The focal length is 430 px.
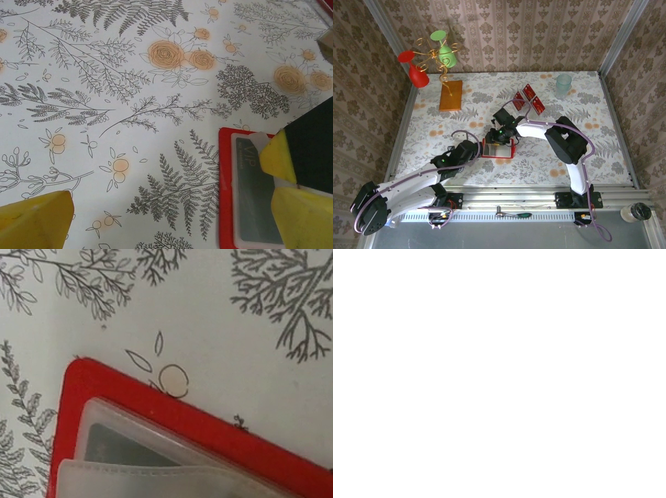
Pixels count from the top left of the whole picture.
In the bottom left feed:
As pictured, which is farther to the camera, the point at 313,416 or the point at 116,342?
the point at 116,342

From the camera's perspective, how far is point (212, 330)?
0.280 ft

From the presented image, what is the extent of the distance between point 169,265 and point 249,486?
0.152 feet

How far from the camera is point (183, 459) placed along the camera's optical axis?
0.302 ft

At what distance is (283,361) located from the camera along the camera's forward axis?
0.260 ft

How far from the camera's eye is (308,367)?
0.253 ft

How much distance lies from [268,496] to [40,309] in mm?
71

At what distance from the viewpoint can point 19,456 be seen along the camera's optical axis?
5.08 inches

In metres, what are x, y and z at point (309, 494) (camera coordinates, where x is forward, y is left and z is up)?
(0.080, -0.026, -0.022)

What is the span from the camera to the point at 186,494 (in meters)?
0.092

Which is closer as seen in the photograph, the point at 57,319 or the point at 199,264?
the point at 199,264

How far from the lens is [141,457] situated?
9.8 cm

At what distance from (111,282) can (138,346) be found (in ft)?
0.050

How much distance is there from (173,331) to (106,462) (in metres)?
0.037

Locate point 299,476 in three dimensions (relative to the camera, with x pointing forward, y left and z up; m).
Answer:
(0.081, -0.024, -0.019)

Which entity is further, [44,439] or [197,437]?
[44,439]

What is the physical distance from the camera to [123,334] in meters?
0.097

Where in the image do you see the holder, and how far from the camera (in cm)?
[98, 384], 10.3 cm
